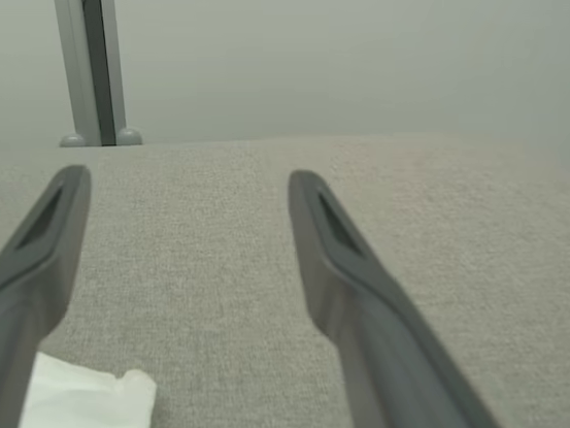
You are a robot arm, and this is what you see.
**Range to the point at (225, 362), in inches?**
It's about 9.2 in away.

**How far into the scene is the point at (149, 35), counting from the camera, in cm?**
It's about 65.6 cm away.

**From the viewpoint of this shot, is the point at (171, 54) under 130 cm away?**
Yes

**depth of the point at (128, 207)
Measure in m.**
0.331 m.

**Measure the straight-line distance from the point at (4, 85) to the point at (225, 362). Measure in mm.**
Approximately 599 mm.

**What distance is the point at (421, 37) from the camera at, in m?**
0.724 m or so.

